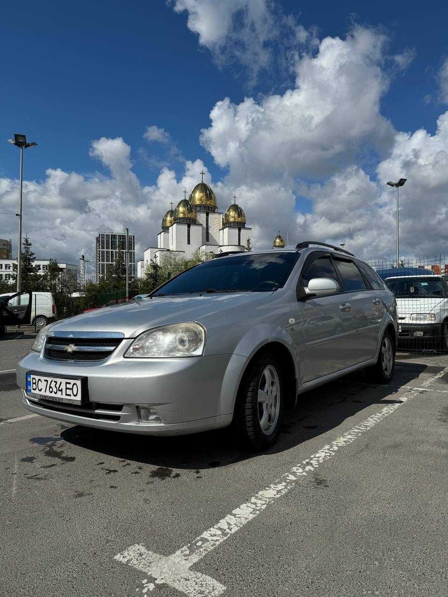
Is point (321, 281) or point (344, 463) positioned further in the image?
point (321, 281)

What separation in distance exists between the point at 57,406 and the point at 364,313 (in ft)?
10.8

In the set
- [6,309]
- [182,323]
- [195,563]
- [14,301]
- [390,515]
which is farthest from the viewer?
[14,301]

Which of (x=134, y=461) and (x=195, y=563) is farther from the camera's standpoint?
(x=134, y=461)

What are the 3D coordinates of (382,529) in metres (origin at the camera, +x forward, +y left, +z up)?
(2.15, -0.78, -1.13)

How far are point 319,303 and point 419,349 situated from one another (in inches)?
220

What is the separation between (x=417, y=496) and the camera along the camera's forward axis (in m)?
2.50

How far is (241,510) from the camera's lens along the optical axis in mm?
2342

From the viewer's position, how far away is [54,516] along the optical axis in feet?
7.58

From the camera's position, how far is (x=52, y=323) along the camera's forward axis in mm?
3475

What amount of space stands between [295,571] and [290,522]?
1.29 feet

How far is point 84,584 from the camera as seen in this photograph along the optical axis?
1756mm

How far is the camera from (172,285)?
14.4 feet

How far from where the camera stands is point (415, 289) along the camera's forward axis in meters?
8.95

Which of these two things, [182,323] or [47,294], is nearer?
[182,323]

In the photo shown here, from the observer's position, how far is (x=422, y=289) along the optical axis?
29.1 feet

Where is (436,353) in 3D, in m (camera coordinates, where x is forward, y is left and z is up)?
(8.51, -4.14, -1.08)

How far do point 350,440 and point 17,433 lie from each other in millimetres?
2786

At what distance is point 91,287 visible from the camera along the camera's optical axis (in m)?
38.7

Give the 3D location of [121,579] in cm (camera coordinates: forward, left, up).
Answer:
(178, 42, -115)

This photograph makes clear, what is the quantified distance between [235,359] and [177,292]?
1436mm

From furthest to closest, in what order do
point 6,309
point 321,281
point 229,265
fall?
1. point 6,309
2. point 229,265
3. point 321,281

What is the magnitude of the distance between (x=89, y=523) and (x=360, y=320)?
3.38 meters
